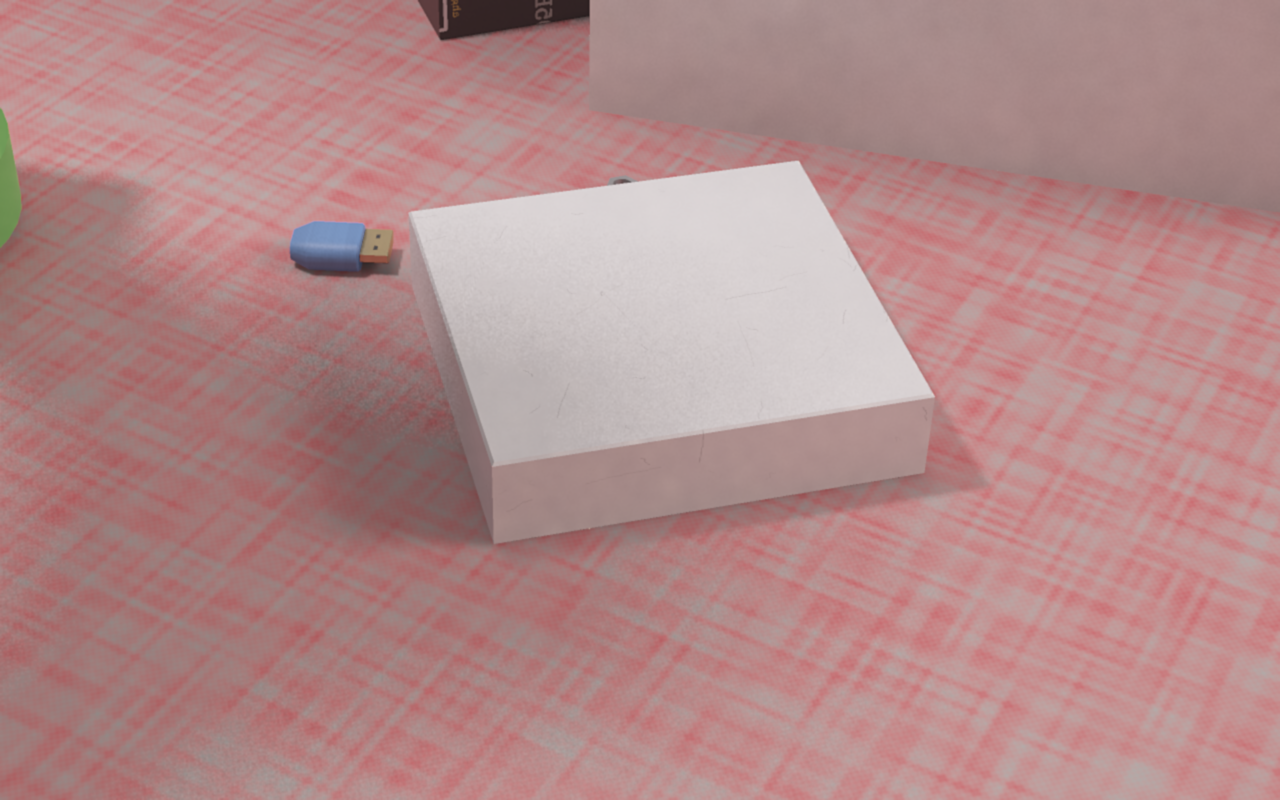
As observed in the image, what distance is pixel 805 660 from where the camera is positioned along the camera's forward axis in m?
0.579

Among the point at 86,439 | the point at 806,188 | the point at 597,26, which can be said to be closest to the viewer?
the point at 86,439

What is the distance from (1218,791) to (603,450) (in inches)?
7.04

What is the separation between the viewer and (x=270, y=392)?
2.158 ft

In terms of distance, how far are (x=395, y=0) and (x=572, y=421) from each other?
287 mm

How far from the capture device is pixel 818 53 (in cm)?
74.5

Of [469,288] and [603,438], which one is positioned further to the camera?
[469,288]

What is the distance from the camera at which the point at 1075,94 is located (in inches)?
28.84

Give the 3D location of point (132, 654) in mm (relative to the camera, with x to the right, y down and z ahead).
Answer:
(-130, 65, 575)

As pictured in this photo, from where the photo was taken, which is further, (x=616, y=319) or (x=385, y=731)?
(x=616, y=319)

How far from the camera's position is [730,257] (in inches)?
26.18

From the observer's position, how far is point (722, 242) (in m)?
0.671

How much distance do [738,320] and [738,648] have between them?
0.346ft

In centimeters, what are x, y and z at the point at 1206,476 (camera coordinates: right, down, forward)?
(16.1, 2.2, 63.9)

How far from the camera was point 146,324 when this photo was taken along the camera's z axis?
0.681 meters

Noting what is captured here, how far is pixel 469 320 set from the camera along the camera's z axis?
2.095ft

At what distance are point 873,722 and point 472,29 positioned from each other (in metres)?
0.352
